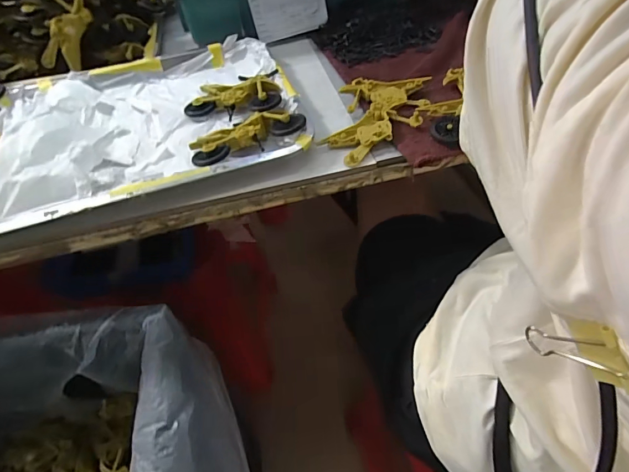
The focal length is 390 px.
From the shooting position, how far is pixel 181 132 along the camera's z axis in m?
0.44

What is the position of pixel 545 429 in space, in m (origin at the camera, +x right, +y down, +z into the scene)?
(0.159, 0.133, 0.280)

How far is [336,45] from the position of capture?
0.53m

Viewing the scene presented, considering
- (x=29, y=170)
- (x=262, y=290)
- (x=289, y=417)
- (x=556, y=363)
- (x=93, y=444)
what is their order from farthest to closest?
(x=262, y=290)
(x=289, y=417)
(x=93, y=444)
(x=29, y=170)
(x=556, y=363)

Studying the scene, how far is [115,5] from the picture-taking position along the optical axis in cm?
60.3

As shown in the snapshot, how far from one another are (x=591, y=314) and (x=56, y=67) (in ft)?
2.11

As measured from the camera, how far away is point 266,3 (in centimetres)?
53.7

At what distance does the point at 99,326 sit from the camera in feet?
1.36

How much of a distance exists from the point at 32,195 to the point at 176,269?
14.77 inches

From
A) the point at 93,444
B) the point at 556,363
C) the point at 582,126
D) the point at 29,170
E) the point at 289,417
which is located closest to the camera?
the point at 582,126

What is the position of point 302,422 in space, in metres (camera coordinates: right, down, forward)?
(-0.032, 0.465, 1.000)

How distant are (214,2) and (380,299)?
46.4 cm

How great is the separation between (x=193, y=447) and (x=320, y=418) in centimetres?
73.0

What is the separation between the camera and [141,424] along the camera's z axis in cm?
35.1

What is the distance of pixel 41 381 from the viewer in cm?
44.7

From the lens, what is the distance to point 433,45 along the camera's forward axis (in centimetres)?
52.4

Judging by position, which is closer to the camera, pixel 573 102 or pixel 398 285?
pixel 573 102

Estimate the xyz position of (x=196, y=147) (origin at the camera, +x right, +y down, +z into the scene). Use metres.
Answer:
(-0.128, -0.096, 0.419)

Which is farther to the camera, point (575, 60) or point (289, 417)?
point (289, 417)

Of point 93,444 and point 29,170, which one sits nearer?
point 29,170

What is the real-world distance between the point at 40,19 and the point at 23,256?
0.35 m

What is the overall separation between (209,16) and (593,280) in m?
0.60

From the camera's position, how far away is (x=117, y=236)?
0.38m
